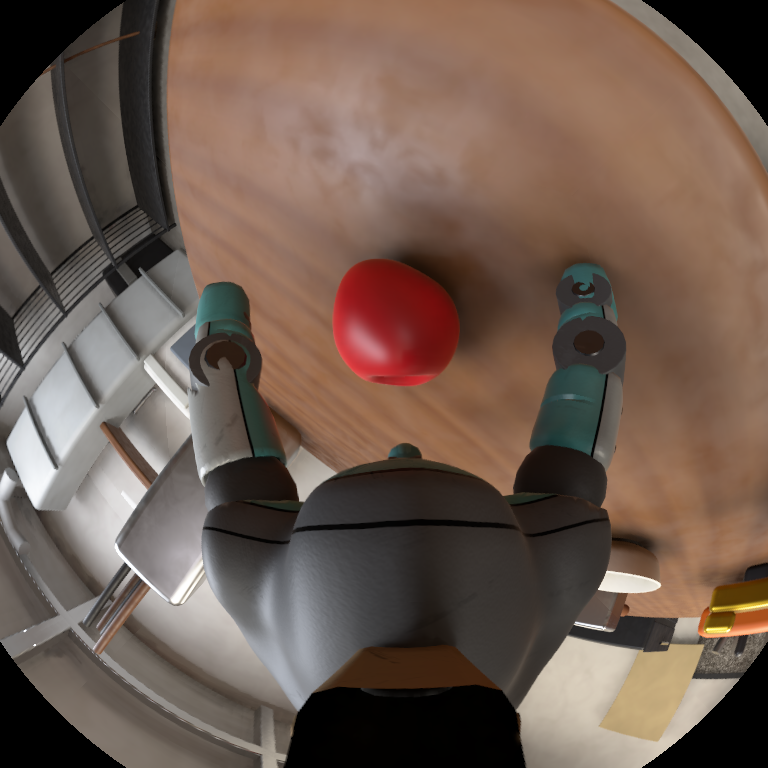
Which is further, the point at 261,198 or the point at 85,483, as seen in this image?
the point at 85,483

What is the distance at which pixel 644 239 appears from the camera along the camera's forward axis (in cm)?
6.1

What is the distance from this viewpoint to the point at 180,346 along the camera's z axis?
5.710 feet

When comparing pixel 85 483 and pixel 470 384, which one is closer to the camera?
pixel 470 384

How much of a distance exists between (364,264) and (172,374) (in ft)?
7.320

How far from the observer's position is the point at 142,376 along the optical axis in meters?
1.659

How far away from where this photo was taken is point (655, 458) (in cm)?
12.0

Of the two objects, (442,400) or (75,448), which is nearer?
(442,400)

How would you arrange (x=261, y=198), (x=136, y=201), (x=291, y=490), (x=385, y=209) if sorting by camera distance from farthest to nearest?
1. (x=136, y=201)
2. (x=261, y=198)
3. (x=385, y=209)
4. (x=291, y=490)

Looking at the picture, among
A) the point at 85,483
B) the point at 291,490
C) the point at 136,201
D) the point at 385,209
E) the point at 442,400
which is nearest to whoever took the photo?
the point at 291,490

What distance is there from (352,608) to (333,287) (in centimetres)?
18.4

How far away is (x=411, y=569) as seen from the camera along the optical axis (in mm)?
24

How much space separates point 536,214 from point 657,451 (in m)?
0.166

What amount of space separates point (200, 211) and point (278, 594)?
0.965 ft

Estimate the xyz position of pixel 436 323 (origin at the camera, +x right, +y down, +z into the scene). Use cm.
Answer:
(2.1, -2.4, 10.9)

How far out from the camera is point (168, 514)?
1.251 ft

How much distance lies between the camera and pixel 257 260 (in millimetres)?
202

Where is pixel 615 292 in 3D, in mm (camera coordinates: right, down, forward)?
(97, -38, 84)

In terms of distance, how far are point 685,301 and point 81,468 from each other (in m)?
2.985

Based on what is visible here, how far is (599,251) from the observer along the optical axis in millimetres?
77

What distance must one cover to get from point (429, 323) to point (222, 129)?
19.4cm

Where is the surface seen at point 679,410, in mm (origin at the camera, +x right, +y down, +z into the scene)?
(163, 15, 91)

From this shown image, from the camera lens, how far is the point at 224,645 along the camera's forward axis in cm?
142.3
